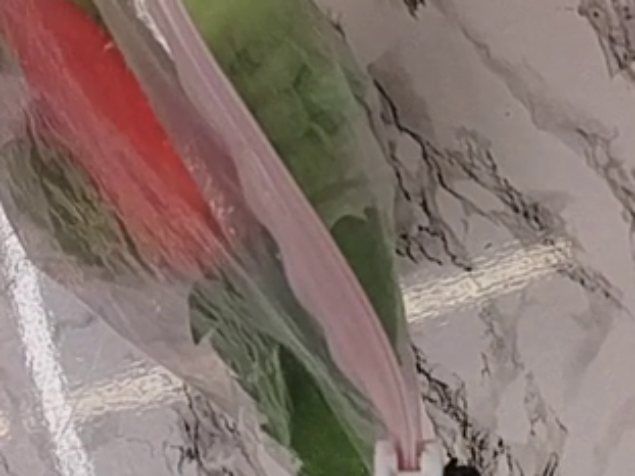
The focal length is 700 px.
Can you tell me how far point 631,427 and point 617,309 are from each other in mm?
65

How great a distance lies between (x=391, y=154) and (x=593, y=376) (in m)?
0.160

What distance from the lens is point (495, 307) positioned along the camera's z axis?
35.5cm

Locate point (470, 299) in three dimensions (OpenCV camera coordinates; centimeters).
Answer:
(7.8, 3.2, 35.6)

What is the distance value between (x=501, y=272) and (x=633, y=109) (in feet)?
0.408

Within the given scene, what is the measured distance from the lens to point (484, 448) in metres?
0.343

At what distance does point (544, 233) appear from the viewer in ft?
1.181

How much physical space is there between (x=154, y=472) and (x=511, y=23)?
0.316 metres

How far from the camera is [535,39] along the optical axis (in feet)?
1.242

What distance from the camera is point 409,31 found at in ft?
1.256

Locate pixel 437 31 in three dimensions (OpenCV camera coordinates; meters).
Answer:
(0.068, -0.116, 0.382)

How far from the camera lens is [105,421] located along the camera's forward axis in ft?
1.163

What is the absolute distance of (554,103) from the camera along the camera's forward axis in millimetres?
372

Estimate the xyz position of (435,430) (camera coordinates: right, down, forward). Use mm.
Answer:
(58, 98, 346)

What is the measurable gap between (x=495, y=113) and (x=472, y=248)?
76 mm

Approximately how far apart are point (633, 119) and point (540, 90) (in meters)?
0.058

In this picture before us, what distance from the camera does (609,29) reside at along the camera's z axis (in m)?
0.378

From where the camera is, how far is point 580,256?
0.356 metres
